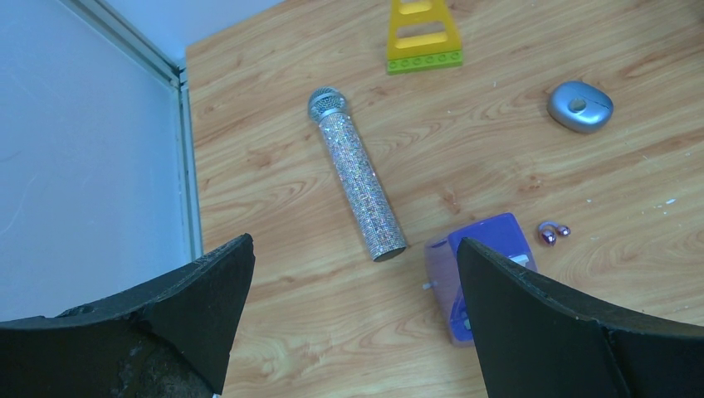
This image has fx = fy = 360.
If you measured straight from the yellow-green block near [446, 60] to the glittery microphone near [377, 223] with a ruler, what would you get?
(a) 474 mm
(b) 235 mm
b
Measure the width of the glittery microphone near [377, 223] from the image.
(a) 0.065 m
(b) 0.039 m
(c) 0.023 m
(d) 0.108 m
b
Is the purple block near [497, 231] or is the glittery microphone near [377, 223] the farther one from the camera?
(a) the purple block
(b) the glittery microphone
b
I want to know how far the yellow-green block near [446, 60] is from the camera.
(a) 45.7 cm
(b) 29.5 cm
a
